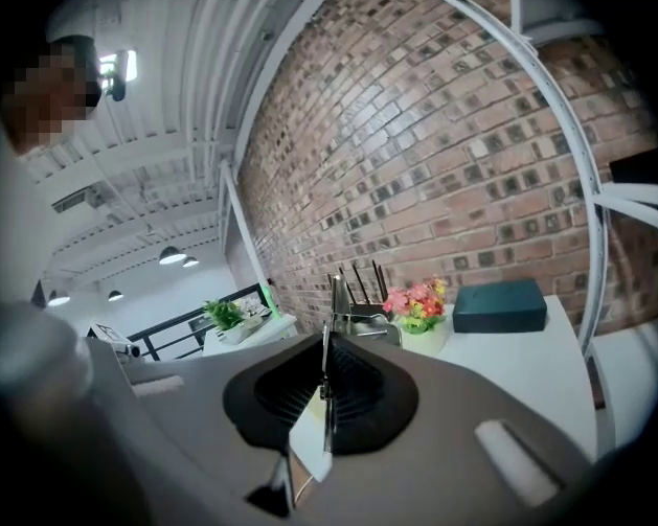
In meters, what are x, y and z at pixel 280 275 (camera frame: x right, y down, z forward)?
(-0.478, 0.126, 1.527)

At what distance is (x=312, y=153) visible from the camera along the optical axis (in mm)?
698

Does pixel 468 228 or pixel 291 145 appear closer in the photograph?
pixel 468 228

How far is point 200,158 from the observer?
1.436m

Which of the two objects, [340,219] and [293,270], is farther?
[293,270]

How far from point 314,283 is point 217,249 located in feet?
14.980

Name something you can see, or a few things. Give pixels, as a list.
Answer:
- blade [325,343]

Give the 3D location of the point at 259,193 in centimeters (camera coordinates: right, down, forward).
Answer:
(-63.1, -62.8, 129.9)

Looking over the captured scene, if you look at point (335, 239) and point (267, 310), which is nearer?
point (335, 239)

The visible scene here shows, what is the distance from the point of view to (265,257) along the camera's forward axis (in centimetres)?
174.3

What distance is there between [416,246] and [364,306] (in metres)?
0.325

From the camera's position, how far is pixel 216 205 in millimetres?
2803

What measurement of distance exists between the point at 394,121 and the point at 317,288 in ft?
3.257

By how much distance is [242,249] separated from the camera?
2627mm

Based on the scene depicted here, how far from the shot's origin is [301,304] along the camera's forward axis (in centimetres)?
138.7

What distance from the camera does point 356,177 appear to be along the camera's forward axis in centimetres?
58.5

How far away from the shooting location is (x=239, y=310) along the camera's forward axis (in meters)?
0.848

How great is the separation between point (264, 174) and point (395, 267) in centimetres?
120.6
